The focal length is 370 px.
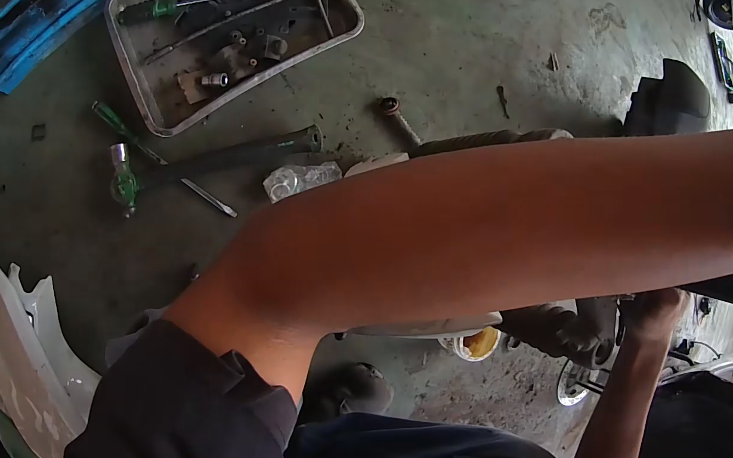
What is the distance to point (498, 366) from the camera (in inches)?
31.62

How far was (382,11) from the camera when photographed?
60.9 centimetres

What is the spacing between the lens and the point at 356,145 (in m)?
0.62

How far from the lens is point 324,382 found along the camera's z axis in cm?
62.1

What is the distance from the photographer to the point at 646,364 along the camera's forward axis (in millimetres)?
268

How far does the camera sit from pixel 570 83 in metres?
0.81

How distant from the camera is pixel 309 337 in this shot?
0.16 m

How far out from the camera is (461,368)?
76.4 cm
